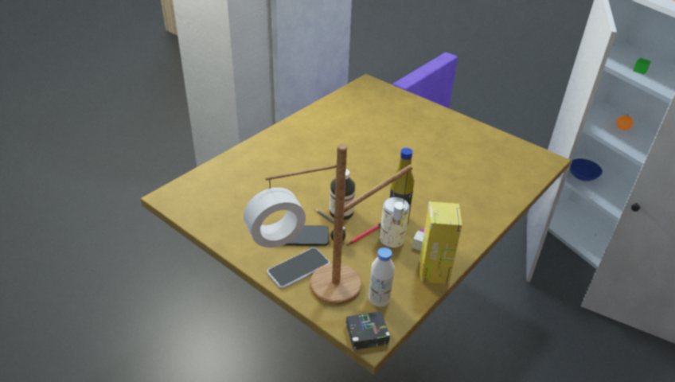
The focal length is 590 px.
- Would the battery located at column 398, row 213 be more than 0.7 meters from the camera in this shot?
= yes
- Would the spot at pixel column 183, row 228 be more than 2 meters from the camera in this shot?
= no
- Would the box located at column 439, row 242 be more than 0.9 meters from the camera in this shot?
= yes
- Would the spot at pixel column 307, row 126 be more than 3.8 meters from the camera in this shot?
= no
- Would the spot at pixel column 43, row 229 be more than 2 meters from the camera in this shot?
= yes
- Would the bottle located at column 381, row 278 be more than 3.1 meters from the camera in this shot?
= no
